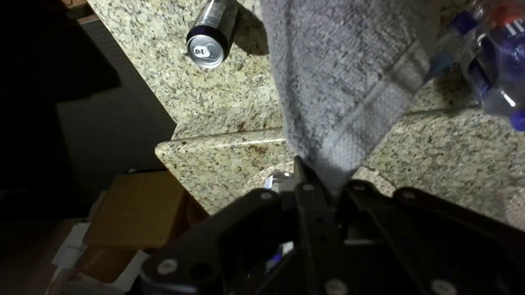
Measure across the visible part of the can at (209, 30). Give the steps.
Physical span ≈ 6.2 cm
Opposite edges: (193, 25), (233, 38)
Span in the image = √((233 - 193)² + (38 - 25)²) = 42 px
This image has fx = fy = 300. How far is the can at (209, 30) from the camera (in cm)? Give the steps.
Depth = focal length · physical span / span in the image = 300 · 6.2 / 42 = 44.3 cm
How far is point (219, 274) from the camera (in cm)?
8.7
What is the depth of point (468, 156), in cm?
60.7
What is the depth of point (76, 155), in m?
2.480
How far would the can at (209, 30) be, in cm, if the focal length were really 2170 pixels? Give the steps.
Depth = focal length · physical span / span in the image = 2170 · 6.2 / 42 = 320.3 cm
